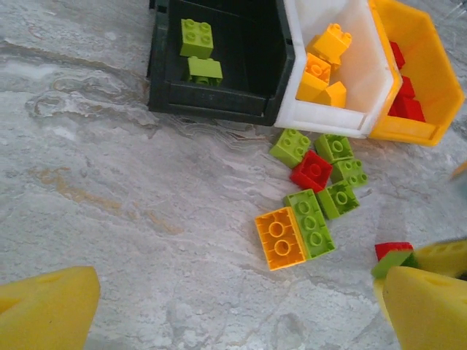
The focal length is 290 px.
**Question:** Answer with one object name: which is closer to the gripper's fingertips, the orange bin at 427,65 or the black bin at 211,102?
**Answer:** the black bin

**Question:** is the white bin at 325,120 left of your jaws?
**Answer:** no

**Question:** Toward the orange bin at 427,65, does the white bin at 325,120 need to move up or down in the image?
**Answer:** up

